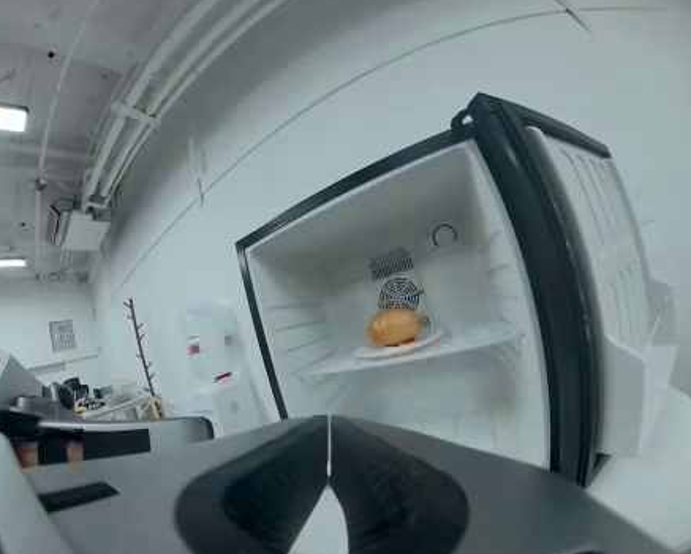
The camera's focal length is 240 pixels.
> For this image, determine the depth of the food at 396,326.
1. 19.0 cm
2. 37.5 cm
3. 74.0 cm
2. 37.5 cm
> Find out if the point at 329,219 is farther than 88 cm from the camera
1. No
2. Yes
1. No
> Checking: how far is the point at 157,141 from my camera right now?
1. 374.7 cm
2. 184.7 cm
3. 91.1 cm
2. 184.7 cm
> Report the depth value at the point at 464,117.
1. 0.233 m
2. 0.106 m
1. 0.233 m
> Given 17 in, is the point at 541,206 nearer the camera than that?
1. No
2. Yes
2. Yes
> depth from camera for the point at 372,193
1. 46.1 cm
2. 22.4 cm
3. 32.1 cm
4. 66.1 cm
3. 32.1 cm
